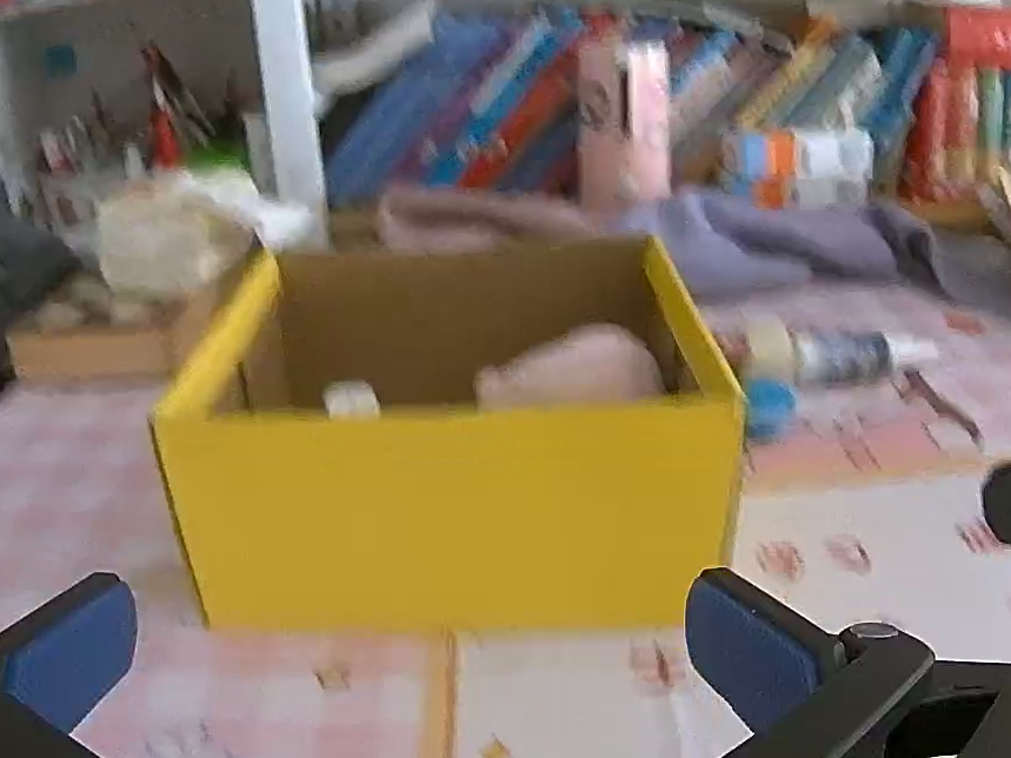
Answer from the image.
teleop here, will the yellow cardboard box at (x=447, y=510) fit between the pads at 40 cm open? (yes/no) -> yes
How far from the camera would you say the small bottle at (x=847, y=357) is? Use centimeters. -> ~55.5 cm
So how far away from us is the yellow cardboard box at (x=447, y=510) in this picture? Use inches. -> ~13.9 in
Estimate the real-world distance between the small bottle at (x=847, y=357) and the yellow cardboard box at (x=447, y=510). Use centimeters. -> ~35.5 cm
